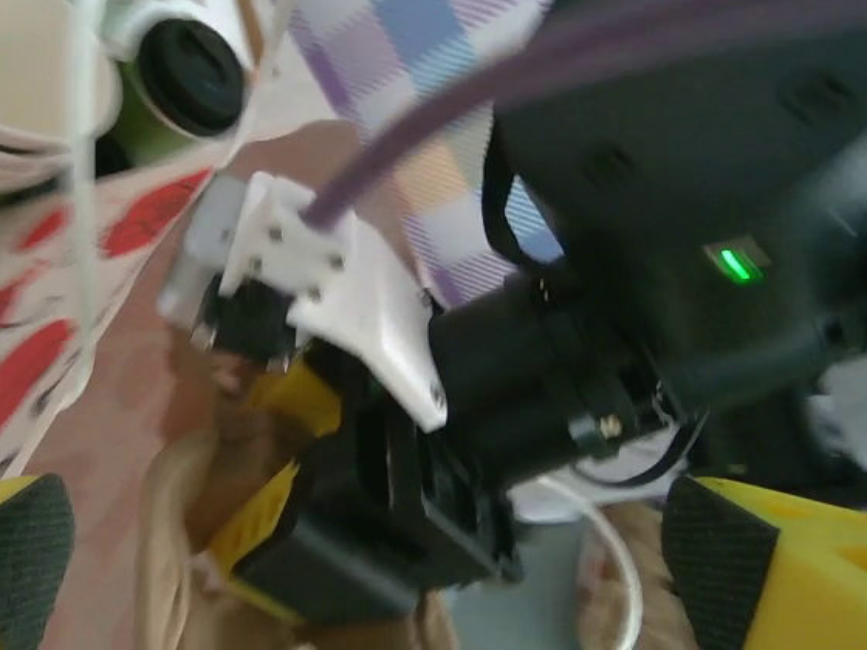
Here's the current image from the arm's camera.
left or right to line up w/ the round black plastic lid?
left
What is the projected distance from the fingertips to the round black plastic lid along the approach direction? In mm, please.
355
Find the gripper-frame vertical offset from the pointing axis to the round black plastic lid. In mm, please.
21 up
